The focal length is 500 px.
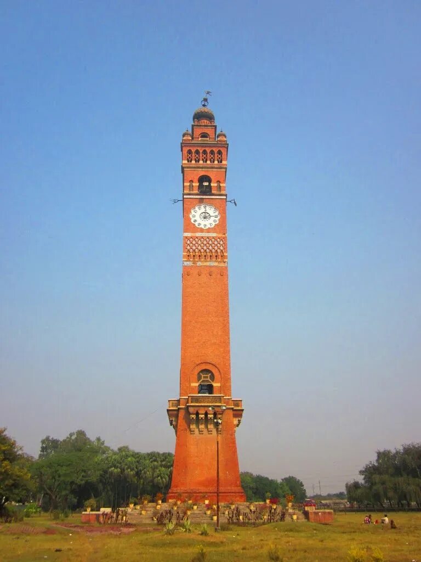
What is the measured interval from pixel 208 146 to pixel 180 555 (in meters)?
33.8

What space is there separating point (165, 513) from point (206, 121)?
1253 inches

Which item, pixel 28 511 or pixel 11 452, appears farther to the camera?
pixel 28 511

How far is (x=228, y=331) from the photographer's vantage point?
37250 mm

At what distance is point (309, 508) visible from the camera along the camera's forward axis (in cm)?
2942

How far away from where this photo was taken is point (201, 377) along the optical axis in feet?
118

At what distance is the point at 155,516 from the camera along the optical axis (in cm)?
2859

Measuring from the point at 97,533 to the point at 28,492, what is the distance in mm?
14687

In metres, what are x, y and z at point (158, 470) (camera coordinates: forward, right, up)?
(54.16, -5.65, -20.45)

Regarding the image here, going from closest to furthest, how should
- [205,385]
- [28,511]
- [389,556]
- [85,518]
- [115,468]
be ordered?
1. [389,556]
2. [85,518]
3. [205,385]
4. [28,511]
5. [115,468]

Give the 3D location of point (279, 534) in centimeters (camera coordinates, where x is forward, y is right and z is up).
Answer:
(2186, 300, -1105)

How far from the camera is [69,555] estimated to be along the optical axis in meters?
15.8

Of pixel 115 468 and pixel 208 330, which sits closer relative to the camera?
pixel 208 330

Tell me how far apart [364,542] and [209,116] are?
119 feet

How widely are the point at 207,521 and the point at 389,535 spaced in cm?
1043

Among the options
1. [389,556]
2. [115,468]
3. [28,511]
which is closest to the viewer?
[389,556]

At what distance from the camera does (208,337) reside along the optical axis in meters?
36.9

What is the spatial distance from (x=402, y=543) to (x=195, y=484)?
1661 centimetres

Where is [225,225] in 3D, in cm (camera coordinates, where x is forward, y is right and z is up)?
(4044, 122, 448)

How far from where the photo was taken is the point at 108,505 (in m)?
56.6

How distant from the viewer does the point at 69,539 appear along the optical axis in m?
21.2

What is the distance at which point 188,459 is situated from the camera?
3294cm
